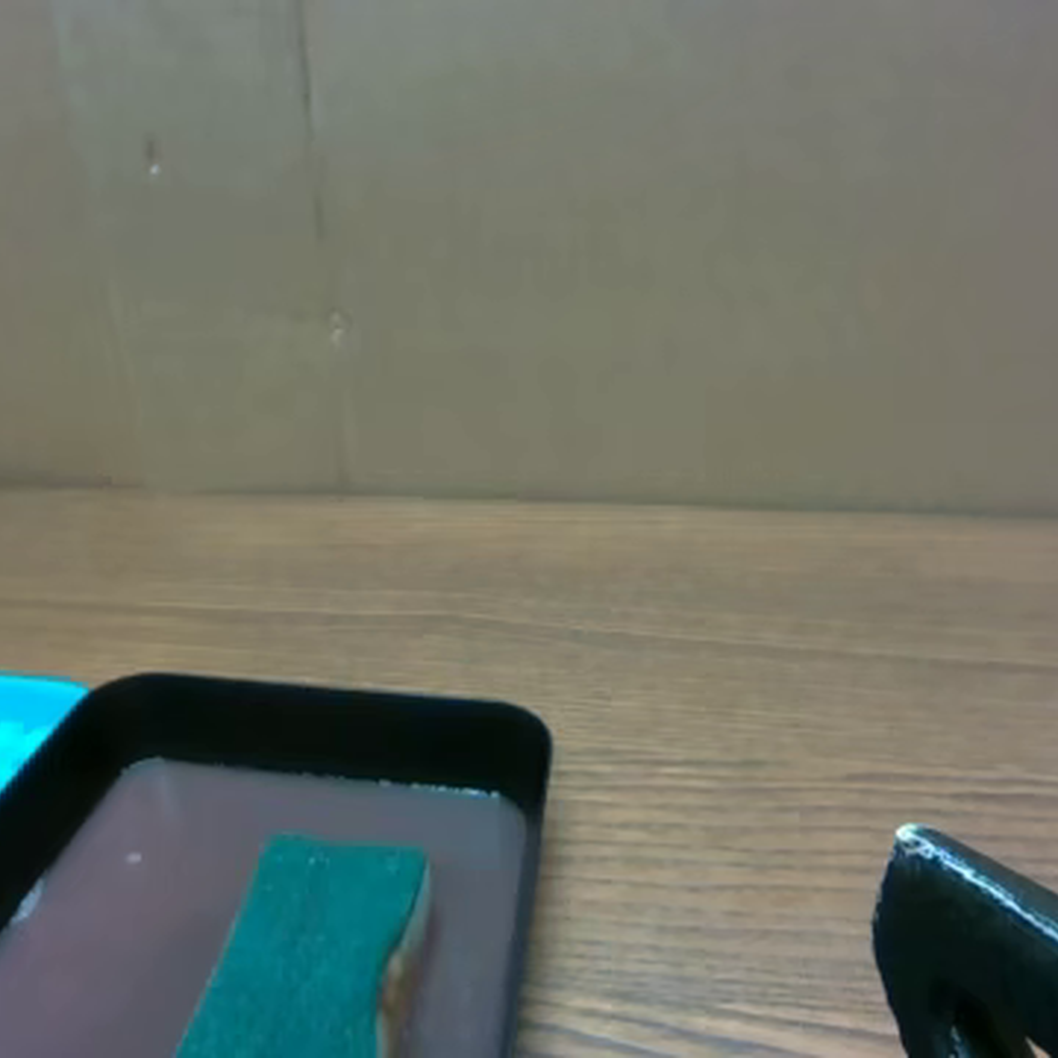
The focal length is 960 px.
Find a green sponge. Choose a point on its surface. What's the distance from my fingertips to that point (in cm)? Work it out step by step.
Where the fingertips would meet: pixel (412, 875), depth ≈ 9.5 cm
Green sponge: pixel (301, 997), depth ≈ 25.7 cm
Forward = object depth − fingertip depth = 25.7 − 9.5 = 16.2 cm
Right of the fingertips ≈ -3.1 cm
Down from the fingertips ≈ 9.3 cm
Straight-line distance = √(forward² + right² + down²) = √(16.2² + (-3.1)² + 9.3²) = 18.9 cm
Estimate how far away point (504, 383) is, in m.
0.60
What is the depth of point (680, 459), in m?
0.60
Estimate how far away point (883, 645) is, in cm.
45.8
